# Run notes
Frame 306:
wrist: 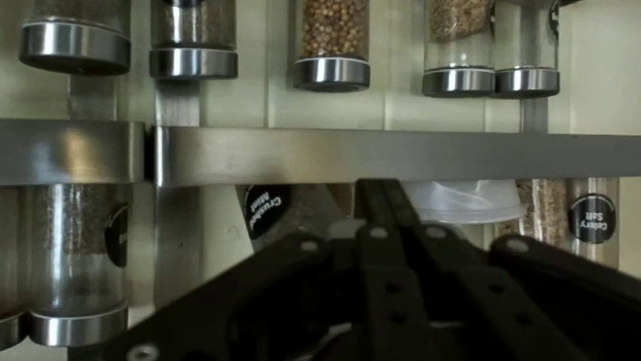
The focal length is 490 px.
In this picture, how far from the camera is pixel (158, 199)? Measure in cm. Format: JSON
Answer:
{"answer_cm": 27.0}
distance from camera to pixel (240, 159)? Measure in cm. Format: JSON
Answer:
{"answer_cm": 20.6}
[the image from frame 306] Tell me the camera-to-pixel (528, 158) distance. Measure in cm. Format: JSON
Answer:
{"answer_cm": 26.8}
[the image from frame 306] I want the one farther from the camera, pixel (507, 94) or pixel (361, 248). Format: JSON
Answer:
{"answer": "pixel (507, 94)"}
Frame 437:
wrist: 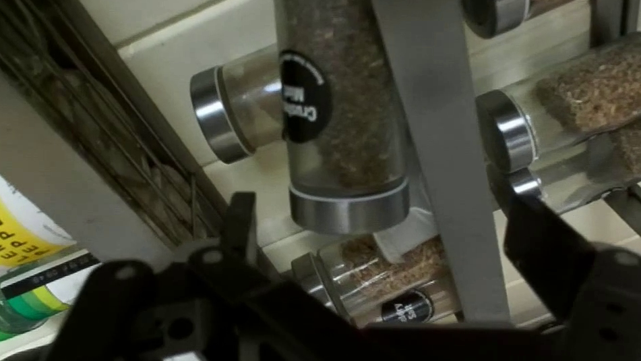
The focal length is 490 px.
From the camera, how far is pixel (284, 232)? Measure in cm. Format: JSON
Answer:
{"answer_cm": 32.3}
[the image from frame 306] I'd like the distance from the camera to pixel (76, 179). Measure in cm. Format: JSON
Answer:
{"answer_cm": 18.0}
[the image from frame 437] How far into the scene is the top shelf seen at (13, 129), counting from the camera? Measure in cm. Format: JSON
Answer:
{"answer_cm": 13.4}
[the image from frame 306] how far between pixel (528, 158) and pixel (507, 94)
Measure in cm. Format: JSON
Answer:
{"answer_cm": 7.5}
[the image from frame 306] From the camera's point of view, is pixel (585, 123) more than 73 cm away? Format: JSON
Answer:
{"answer": false}
